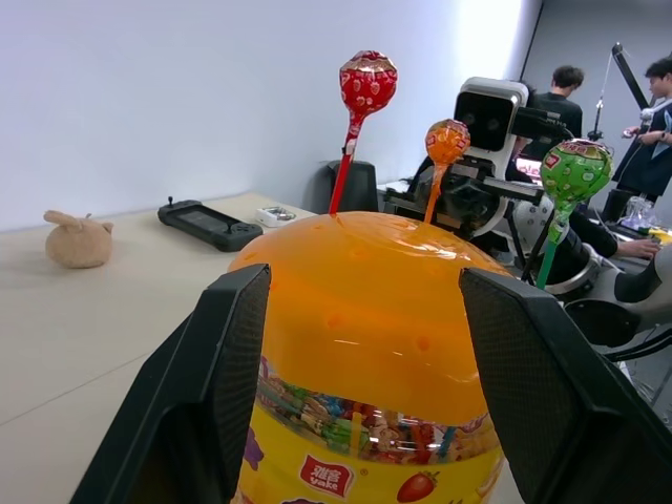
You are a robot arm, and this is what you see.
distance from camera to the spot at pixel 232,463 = 7.0cm
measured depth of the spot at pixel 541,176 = 19.6cm
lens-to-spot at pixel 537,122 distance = 27.4cm
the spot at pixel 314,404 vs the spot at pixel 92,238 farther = the spot at pixel 92,238
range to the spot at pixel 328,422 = 14.3cm
